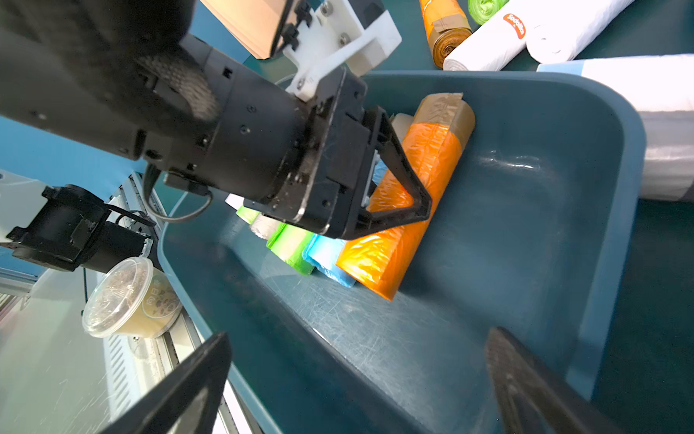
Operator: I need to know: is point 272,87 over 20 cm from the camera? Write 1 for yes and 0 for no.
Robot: 0
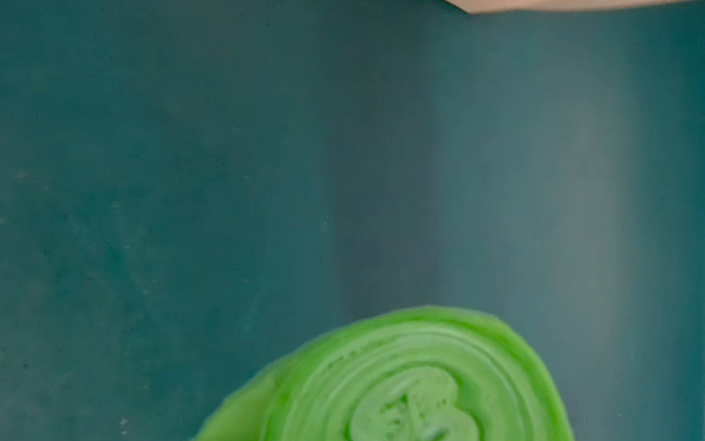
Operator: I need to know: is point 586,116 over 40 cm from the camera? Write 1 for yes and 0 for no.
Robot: 0
